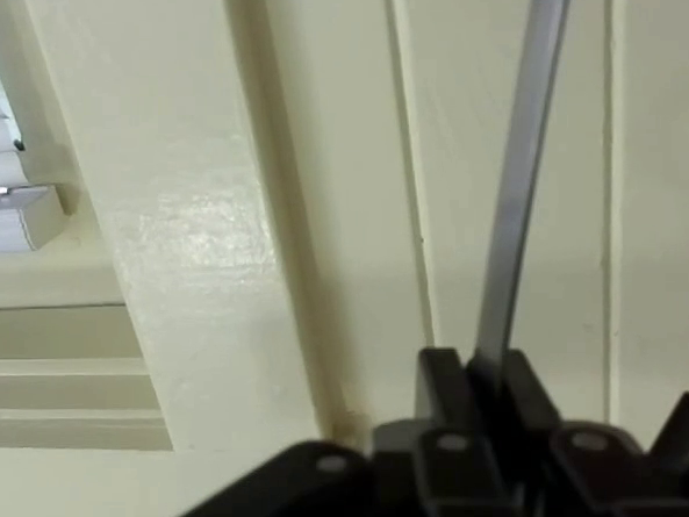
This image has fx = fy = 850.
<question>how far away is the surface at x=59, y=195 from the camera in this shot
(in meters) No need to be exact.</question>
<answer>0.54</answer>
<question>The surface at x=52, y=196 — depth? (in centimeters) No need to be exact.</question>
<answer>53</answer>
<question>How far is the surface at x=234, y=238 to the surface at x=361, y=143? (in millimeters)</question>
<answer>72</answer>
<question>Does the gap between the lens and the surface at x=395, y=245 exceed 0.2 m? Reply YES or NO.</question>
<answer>YES</answer>
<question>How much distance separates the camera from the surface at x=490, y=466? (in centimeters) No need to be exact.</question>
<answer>12</answer>
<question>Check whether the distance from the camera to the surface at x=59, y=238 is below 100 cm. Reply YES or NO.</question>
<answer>YES</answer>
